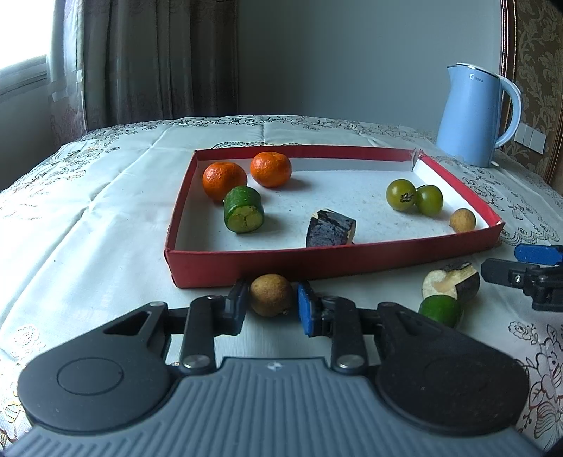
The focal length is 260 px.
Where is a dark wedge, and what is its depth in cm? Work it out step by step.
Position in the image: (331, 232)
Endpoints: (308, 228), (355, 228)
Apparent size = 355 - 308 = 47 px
Real size ≈ 3.4 cm
Depth = focal length × real size / apparent size = 260 × 3.4 / 47 = 18.8 cm
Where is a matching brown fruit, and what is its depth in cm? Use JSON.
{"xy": [463, 220], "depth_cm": 22.1}
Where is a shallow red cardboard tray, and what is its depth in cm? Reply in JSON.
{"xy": [317, 262], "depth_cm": 16.6}
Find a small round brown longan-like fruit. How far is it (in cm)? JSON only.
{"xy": [271, 294], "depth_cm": 14.3}
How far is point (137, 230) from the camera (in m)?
0.219
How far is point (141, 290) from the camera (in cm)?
16.4
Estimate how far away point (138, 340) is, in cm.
6.5
